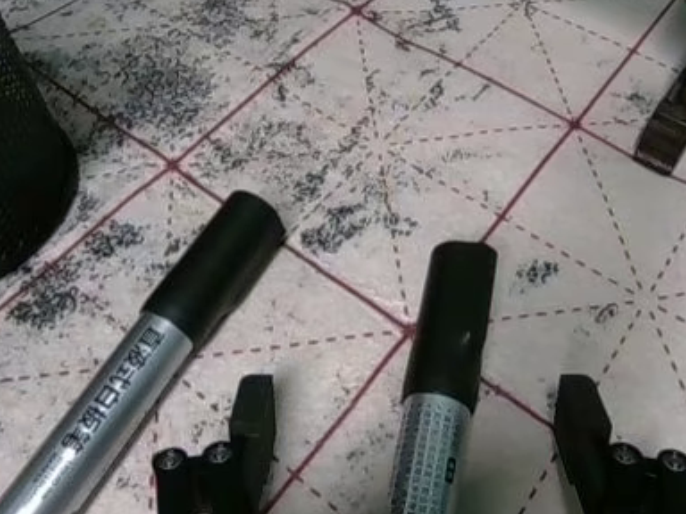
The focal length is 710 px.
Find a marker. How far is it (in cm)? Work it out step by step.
Location: (134, 375)
Endpoints: (82, 393), (135, 432)
Size in the image = √((135 - 82)² + (432 - 393)²) = 66 px
Actual size ≈ 1.6 cm
Distance = focal length × actual size / size in the image = 710 × 1.6 / 66 = 17.2 cm
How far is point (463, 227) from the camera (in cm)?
22.3
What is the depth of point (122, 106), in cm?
25.6
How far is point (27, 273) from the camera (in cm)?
21.2
